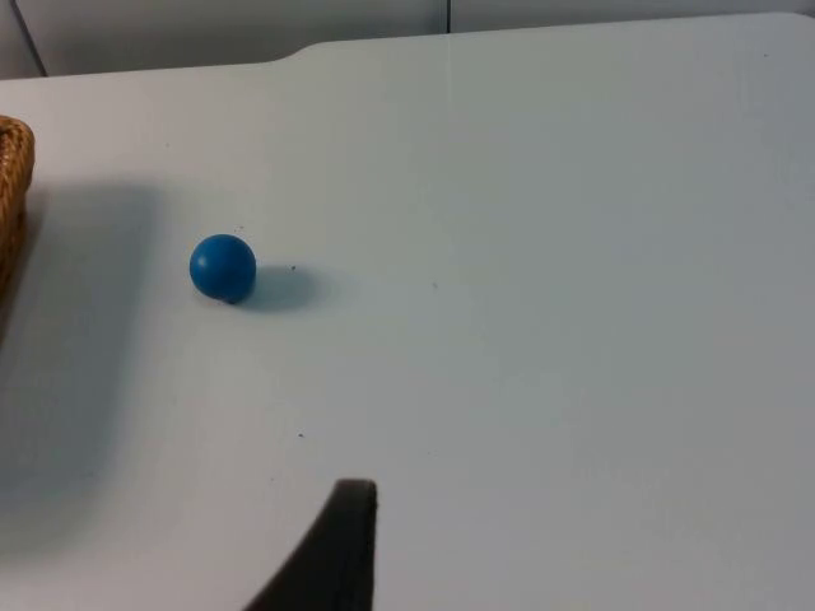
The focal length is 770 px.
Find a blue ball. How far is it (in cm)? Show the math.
Pixel: (222, 261)
Endpoints: (190, 268), (255, 268)
Span in the image = 255 − 190 = 65 px
True span ≈ 4.1 cm
Depth = focal length × true span / span in the image = 770 × 4.1 / 65 = 48.6 cm
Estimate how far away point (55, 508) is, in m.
0.425
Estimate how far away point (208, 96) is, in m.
0.684
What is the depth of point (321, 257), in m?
0.547
